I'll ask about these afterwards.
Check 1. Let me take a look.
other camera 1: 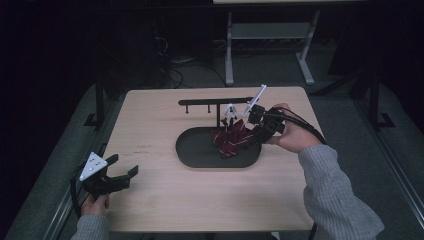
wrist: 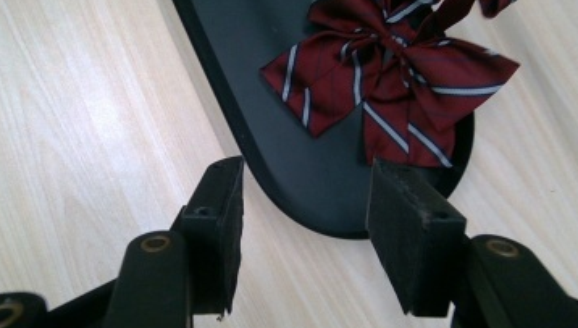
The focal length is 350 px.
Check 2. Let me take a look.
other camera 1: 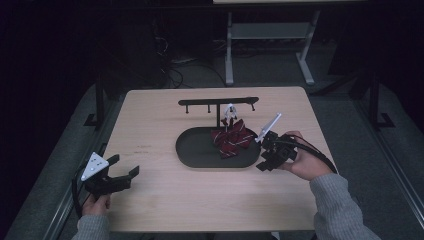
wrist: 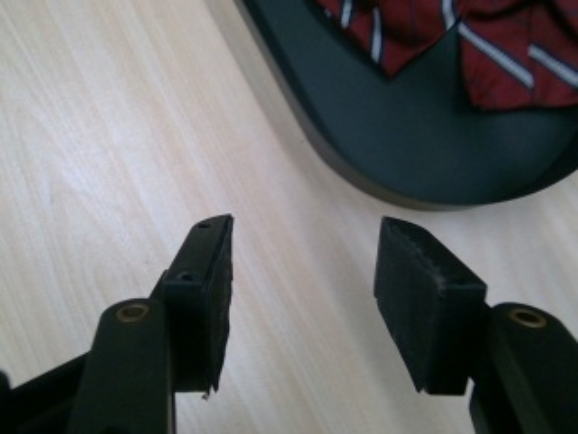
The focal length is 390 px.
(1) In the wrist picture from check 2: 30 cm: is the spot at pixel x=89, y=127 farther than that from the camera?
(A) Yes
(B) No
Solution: B
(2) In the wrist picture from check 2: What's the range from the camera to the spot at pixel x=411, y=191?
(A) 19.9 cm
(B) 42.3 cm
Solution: A
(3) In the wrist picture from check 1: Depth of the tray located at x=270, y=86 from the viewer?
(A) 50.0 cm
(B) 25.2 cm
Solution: B
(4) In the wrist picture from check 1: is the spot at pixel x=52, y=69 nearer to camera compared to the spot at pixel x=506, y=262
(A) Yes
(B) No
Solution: B
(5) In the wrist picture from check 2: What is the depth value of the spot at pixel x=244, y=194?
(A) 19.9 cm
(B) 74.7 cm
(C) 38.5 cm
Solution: A
